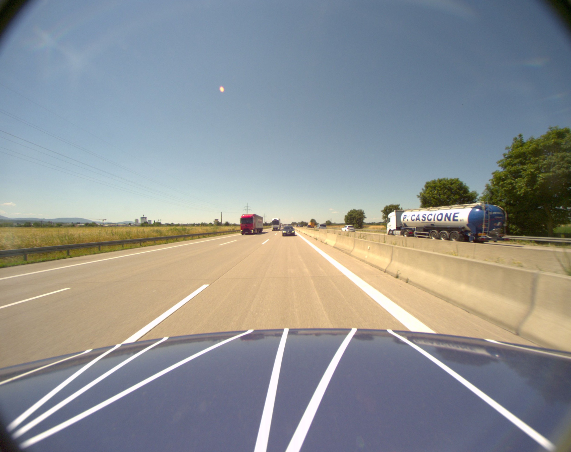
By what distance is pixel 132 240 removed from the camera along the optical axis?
17154 millimetres

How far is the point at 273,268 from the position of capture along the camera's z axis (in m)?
7.81

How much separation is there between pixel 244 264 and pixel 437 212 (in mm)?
22023

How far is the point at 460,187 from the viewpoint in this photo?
31189mm

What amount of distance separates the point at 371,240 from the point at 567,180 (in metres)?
19.8

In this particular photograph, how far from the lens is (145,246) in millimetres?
18375

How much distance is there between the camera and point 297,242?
1818 centimetres

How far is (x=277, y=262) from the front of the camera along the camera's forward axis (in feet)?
29.6

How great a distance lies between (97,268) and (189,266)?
4.32 metres

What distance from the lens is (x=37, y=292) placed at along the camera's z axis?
5631 mm

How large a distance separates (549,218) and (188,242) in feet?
126

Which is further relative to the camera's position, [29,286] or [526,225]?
[526,225]

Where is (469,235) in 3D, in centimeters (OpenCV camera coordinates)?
(1604, 61, 1761)

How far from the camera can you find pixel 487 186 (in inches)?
1001

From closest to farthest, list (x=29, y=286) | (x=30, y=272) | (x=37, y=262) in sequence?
(x=29, y=286)
(x=30, y=272)
(x=37, y=262)

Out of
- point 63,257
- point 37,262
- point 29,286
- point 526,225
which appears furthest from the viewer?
point 526,225

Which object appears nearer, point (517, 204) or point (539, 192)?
point (517, 204)

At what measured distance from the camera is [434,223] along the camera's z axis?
21625 mm

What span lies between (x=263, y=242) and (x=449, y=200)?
30.2 m

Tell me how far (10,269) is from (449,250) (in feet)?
60.4

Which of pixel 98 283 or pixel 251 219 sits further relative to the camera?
pixel 251 219

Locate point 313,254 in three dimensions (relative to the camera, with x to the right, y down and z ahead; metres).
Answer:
(1.52, 1.44, 11.16)

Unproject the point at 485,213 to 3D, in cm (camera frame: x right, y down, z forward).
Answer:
(1595, -114, 1605)
